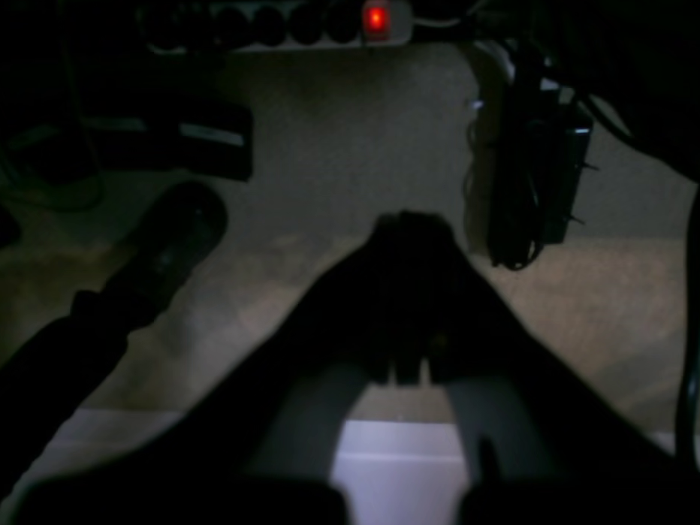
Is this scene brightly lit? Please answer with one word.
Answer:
No
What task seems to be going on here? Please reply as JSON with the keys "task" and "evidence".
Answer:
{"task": "unclear", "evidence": "the dark gripper is over the floor and is not clearly holding anything"}
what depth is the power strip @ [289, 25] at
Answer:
Roughly 46.1 cm.
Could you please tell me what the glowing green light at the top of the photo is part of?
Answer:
The light is actually red; it's on a power strip.
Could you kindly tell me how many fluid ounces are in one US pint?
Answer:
There are 16 US fluid ounces in one US pint.
